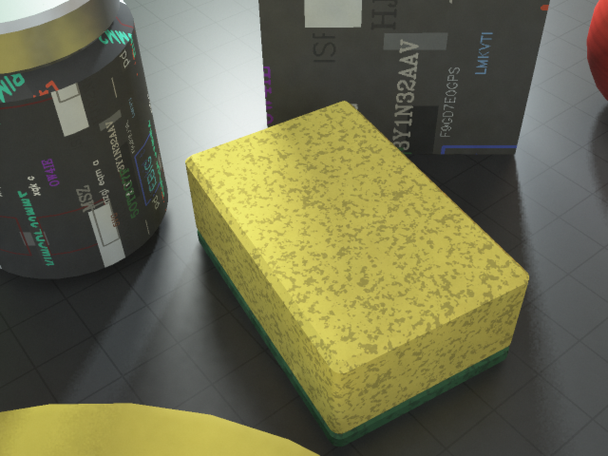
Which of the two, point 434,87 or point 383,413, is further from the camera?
point 434,87

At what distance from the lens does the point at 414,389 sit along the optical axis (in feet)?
0.69

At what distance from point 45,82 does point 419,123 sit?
142 mm

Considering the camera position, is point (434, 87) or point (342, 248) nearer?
point (342, 248)

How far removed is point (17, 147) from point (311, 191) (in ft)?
0.28

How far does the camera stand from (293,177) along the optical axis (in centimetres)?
23.3

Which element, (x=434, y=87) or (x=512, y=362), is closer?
(x=512, y=362)

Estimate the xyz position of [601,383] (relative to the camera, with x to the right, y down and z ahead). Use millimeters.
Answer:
(88, 46, 223)

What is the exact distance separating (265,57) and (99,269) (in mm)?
94

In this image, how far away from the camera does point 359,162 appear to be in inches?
9.32

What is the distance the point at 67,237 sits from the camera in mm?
237

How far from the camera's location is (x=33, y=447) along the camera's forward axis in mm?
194

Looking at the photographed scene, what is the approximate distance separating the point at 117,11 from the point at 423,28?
10.3 cm

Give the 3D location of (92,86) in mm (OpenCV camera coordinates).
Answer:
(-59, -39, 210)

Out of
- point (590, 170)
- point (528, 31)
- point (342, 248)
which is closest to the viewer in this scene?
point (342, 248)

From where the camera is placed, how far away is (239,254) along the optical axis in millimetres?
222

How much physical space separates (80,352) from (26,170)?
0.194 ft

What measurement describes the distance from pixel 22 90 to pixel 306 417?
11.9 centimetres

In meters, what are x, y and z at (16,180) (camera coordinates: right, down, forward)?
(-0.083, -0.014, 0.218)

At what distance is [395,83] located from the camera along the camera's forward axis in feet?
0.90

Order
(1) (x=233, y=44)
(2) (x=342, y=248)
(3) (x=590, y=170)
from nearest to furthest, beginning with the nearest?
(2) (x=342, y=248), (3) (x=590, y=170), (1) (x=233, y=44)

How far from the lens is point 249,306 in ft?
0.77

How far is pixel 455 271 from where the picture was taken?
0.20 meters
